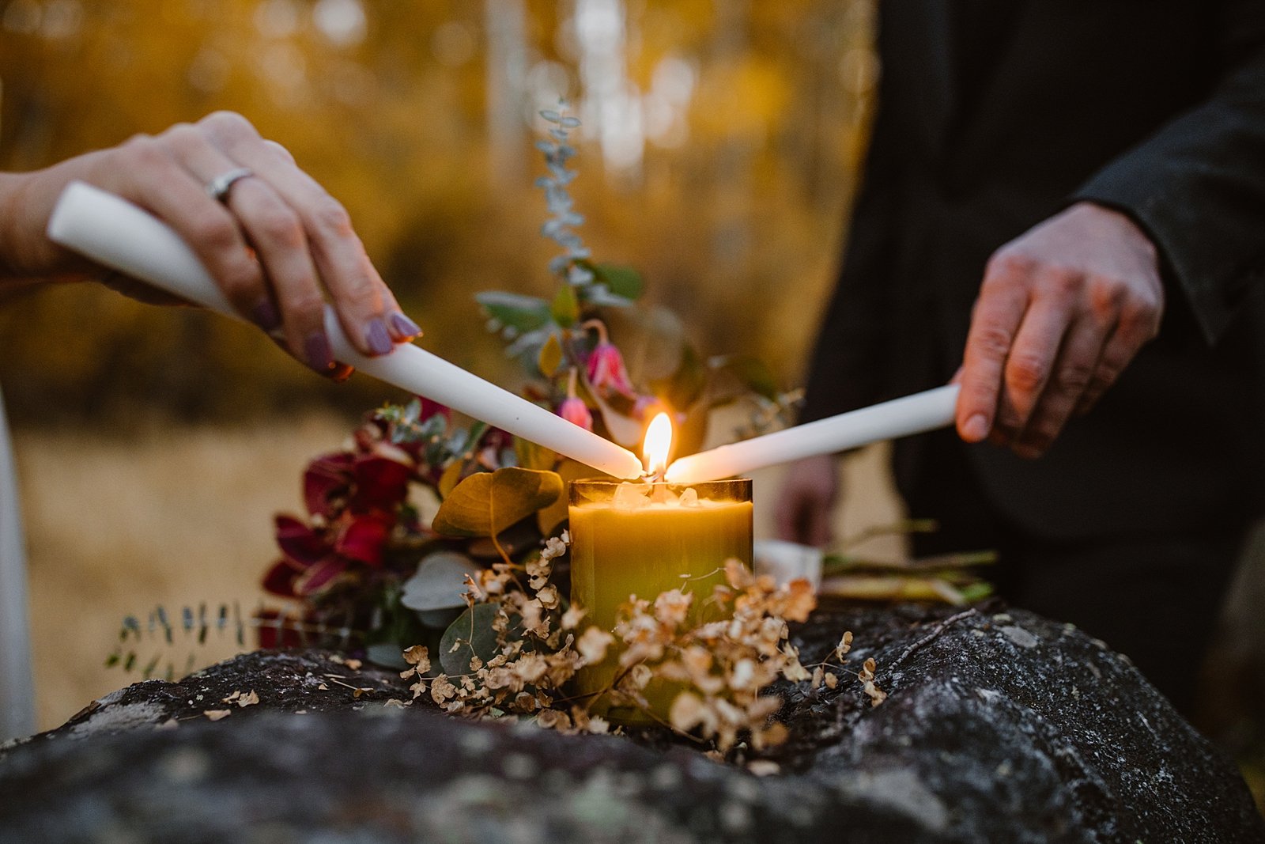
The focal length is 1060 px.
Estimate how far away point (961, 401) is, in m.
0.567
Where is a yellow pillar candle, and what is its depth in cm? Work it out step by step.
Pixel: (651, 561)
Edges: (582, 692), (689, 485)
Size in pixels = sqrt((689 - 582)**2 + (692 - 485)**2) = 233 px
Real size ~ 9.3 cm
Distance from the camera = focal length * real size / size in pixels = 1060 * 9.3 / 233 = 42.3 cm
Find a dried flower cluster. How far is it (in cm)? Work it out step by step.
Pixel: (640, 647)
Edges: (409, 651), (872, 662)
Size in pixels = sqrt((872 - 409)**2 + (662 - 651)**2) = 463 px
Real size ~ 18.1 cm
Distance from the camera = focal length * real size / size in pixels = 1060 * 18.1 / 463 = 41.4 cm
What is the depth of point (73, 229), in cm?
36.8
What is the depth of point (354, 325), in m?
0.414
